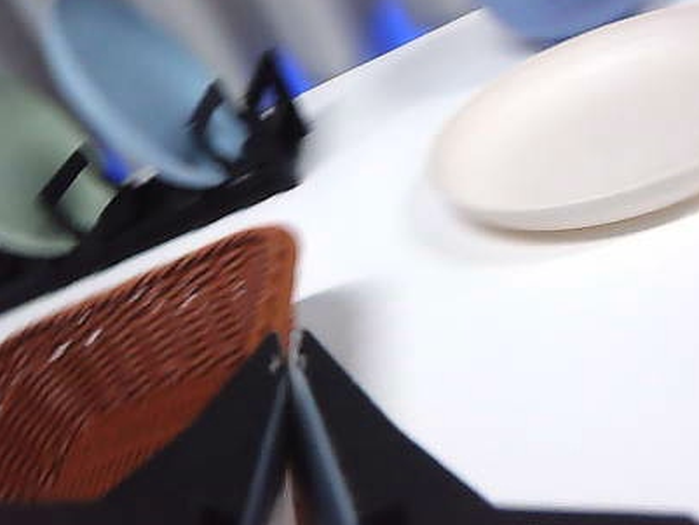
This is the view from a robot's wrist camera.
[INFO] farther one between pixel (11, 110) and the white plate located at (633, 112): Pixel (11, 110).
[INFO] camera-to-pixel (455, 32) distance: 29in.
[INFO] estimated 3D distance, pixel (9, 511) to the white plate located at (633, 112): 17in.
